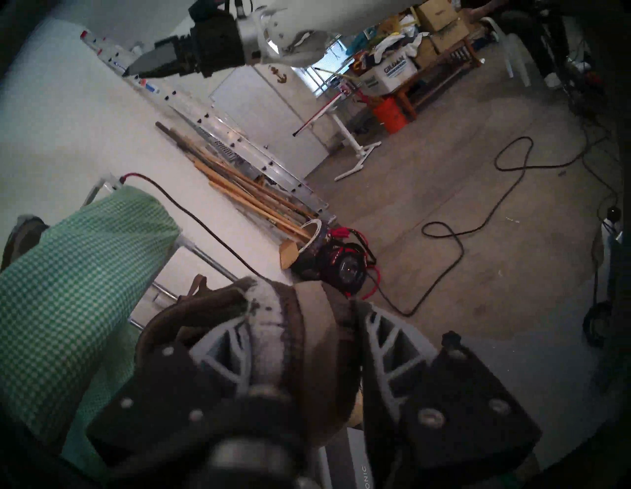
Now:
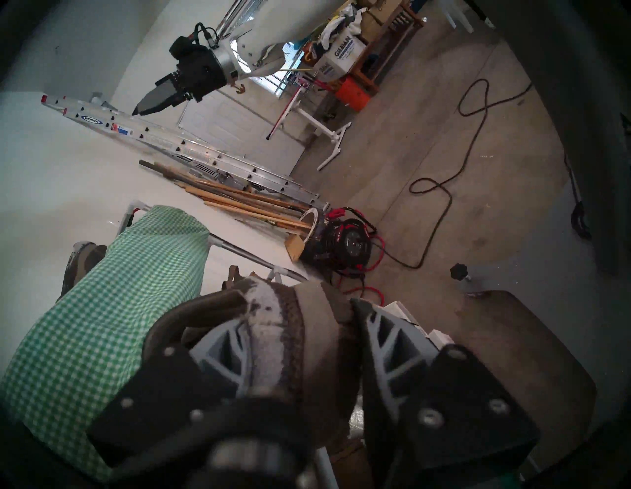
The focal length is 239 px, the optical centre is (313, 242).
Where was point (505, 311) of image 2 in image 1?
hidden
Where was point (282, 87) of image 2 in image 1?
[323, 88]
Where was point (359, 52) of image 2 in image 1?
[409, 75]
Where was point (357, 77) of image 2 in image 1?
[400, 99]
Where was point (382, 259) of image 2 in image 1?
[373, 294]
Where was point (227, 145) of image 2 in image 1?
[253, 130]
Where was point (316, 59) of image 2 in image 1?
[364, 69]
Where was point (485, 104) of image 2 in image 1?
[524, 165]
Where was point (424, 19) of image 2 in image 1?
[482, 60]
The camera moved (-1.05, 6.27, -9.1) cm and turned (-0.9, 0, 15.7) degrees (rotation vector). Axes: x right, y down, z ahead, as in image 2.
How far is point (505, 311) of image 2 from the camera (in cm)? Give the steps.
In image 1: hidden, so can't triangulate
Depth by eye ≈ 71.3 cm
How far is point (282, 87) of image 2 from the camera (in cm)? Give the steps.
In image 1: (323, 88)
Lens distortion: too large to triangulate
Depth by eye ≈ 358.8 cm
